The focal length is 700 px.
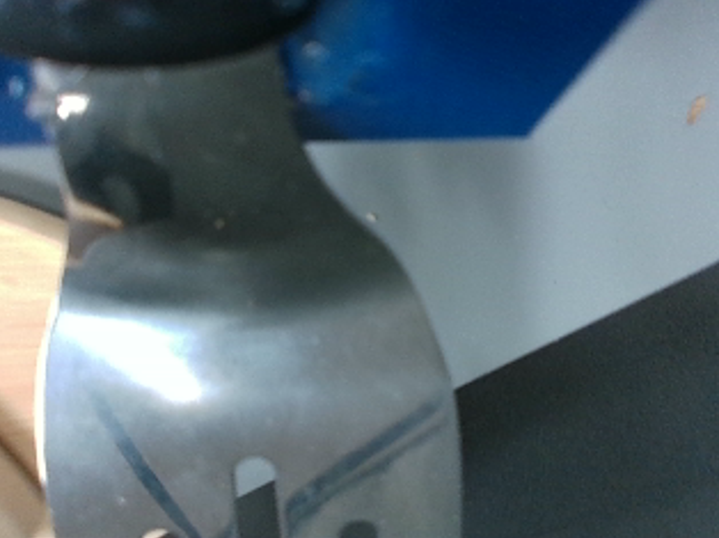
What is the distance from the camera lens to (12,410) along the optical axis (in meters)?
0.157

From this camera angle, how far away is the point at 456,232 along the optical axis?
159 millimetres

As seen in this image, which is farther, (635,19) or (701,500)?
(701,500)

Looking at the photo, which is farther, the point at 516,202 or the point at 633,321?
the point at 633,321

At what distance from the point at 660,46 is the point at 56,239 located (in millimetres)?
124

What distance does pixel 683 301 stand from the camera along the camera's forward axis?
17.4cm

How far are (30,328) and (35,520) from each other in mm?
53

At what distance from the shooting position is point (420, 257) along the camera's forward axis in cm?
16.2

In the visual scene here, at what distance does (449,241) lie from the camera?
0.161m

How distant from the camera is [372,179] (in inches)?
5.91

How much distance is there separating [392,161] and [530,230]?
0.122 feet

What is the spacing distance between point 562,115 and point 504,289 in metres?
0.044

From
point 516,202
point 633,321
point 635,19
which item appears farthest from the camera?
point 633,321

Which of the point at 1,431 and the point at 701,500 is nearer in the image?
the point at 1,431

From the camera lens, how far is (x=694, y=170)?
0.155 metres

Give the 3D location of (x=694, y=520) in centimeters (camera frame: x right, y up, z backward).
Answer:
(13.6, -10.2, -28.5)

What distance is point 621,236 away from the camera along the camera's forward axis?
0.163m

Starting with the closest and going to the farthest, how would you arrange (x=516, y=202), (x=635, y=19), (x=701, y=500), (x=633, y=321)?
(x=635, y=19), (x=516, y=202), (x=633, y=321), (x=701, y=500)

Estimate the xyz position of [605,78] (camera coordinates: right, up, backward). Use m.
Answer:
(0.050, 0.038, -0.142)

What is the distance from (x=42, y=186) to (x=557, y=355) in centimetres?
12.9

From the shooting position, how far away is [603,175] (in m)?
0.154

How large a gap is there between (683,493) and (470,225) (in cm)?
20.5

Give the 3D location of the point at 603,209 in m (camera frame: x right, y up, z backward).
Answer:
(0.055, 0.013, -0.159)
